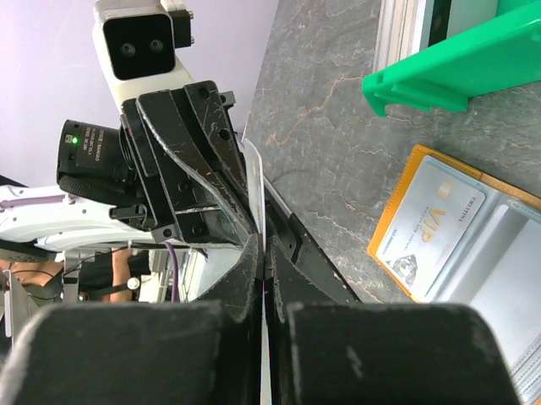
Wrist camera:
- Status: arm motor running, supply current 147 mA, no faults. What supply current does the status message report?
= 147 mA
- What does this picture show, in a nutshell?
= It shows a close-up wrist-camera view of a dark gripper above a grey tabletop, with a second robot arm on the left and a card, a tray and a green plastic object on the right.
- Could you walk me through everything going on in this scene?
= A dark gripper reaches in from the bottom edge over a grey, stone-patterned surface, with another robot arm carrying a black camera-like module on the left. On the right are a bright green plastic object and a grey tray with an orange border, with a white card marked VIP by it. In the lower left background, part of a person's arm can be seen among some equipment.
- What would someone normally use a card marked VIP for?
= It is normally shown to get special member access or benefits.
- How far into the scene is the point at pixel x=390, y=221, counting from the camera? Answer in centimeters. Roughly is fine. Leave out the unit.
= 27
- 70 cm — is point x=132, y=212 closer than that to the camera?
= Yes
